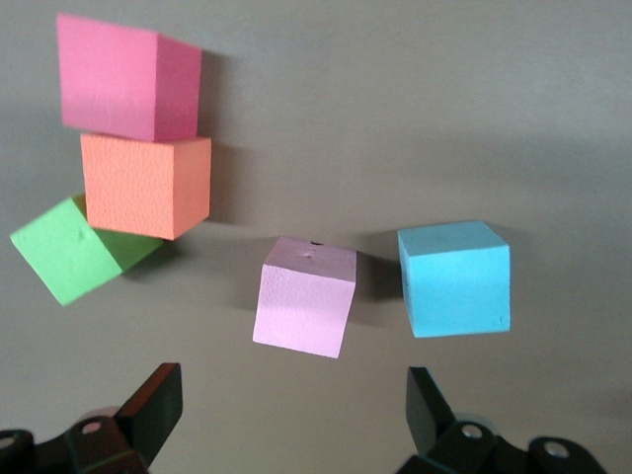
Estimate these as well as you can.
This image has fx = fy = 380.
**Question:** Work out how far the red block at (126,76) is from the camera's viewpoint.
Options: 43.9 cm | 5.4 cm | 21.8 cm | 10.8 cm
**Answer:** 21.8 cm

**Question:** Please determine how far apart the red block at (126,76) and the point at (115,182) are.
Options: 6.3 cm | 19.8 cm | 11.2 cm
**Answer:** 6.3 cm

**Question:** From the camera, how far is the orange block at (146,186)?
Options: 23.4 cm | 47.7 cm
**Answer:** 23.4 cm

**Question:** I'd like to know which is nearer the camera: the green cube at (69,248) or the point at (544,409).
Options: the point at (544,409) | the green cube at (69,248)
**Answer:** the green cube at (69,248)

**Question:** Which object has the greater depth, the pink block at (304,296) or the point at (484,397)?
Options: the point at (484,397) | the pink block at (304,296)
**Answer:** the point at (484,397)

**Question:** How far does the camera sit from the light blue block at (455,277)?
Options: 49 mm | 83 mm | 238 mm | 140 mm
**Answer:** 238 mm

